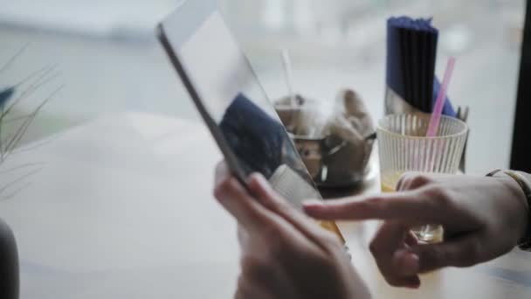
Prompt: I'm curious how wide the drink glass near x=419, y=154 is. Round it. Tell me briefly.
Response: In reality, the drink glass near x=419, y=154 is 7 cm wide.

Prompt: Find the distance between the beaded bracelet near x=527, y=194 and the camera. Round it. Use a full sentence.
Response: The distance between the lens and the beaded bracelet near x=527, y=194 is 66 cm.

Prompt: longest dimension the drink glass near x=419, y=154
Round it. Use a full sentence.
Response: The longest measurement of the drink glass near x=419, y=154 is around 11 cm.

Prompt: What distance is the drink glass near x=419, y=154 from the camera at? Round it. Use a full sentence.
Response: The camera sees the drink glass near x=419, y=154 at a depth of 75 cm.

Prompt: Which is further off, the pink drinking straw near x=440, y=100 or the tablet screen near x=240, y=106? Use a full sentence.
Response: In terms of distance to the camera, between the pink drinking straw near x=440, y=100 and the tablet screen near x=240, y=106 the larger belongs to the pink drinking straw.

